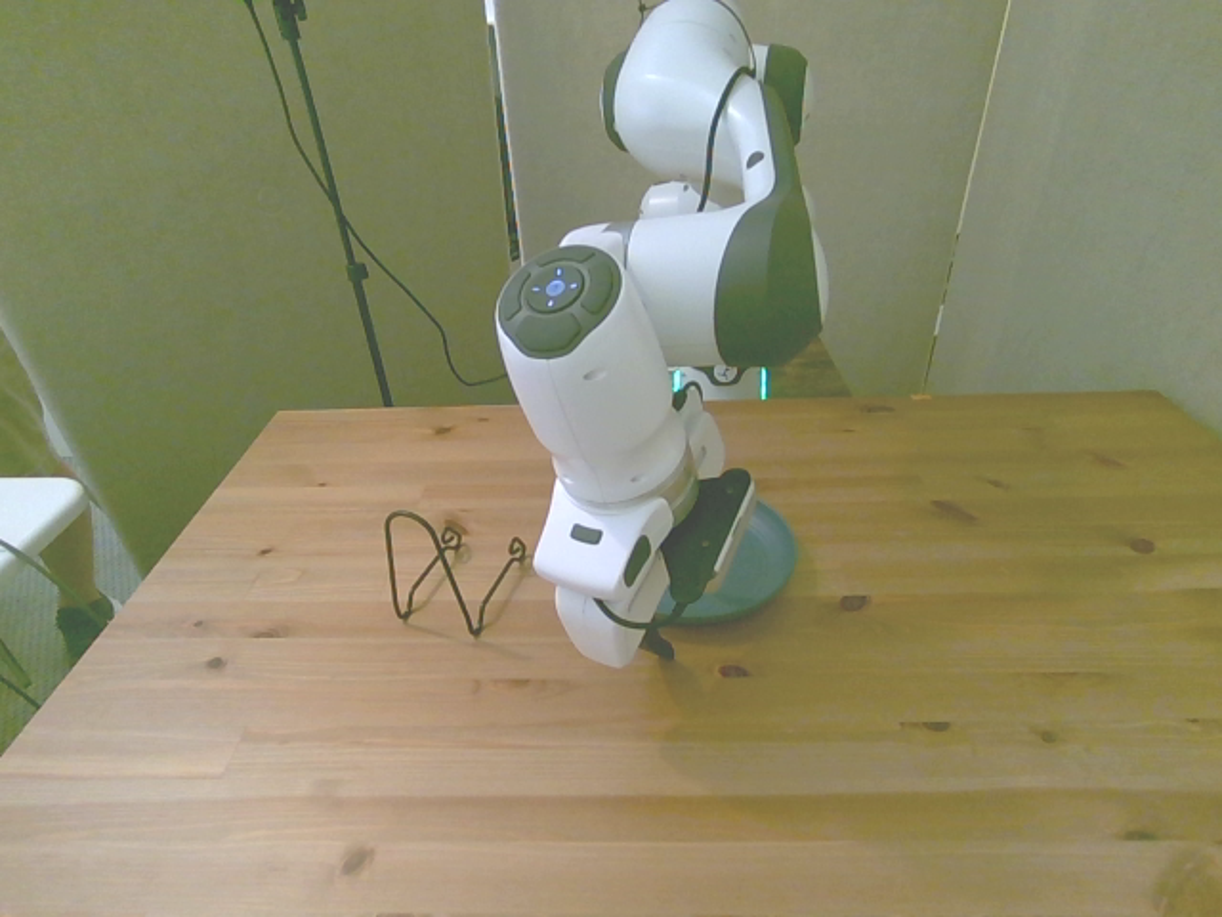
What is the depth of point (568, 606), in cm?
48.5
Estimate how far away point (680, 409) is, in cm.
55.0
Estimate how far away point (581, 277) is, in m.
0.388
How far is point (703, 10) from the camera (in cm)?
60.5
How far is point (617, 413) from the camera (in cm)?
40.5
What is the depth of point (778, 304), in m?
0.422
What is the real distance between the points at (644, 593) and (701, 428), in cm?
12.7
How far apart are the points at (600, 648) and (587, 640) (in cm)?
1.0
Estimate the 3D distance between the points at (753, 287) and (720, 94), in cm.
20.9
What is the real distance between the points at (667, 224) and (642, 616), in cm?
26.2
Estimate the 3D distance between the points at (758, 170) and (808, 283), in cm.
10.9
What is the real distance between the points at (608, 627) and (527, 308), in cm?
20.8
